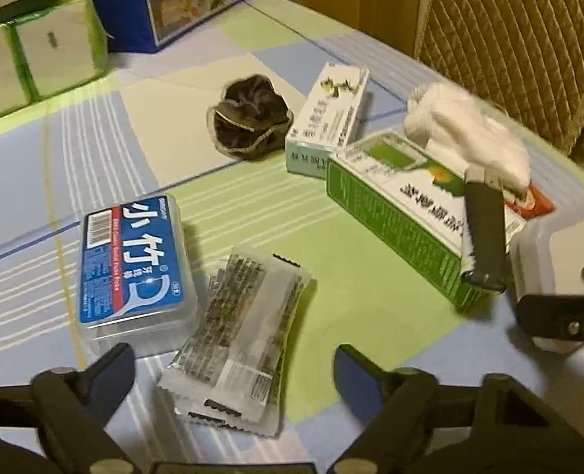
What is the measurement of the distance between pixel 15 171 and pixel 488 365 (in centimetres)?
35.4

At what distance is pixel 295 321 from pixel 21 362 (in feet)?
0.47

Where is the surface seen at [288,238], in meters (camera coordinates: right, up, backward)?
(-0.002, -0.001, -0.237)

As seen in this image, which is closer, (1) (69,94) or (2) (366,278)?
(2) (366,278)

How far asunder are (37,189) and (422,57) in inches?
33.23

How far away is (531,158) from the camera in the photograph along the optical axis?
0.995ft

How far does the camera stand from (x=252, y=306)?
6.96 inches

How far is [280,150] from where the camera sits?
29.7cm

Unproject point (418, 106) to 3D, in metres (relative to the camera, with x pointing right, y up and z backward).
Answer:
(0.089, 0.089, -0.271)

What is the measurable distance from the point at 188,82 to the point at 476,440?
381mm

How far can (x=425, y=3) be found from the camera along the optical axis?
2.736ft

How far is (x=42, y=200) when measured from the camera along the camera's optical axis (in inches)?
10.18

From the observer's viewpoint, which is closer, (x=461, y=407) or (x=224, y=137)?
(x=461, y=407)

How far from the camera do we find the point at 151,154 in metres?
0.29

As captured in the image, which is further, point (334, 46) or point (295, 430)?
point (334, 46)

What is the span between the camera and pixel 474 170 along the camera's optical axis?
0.722ft

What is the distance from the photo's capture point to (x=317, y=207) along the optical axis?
0.26 m
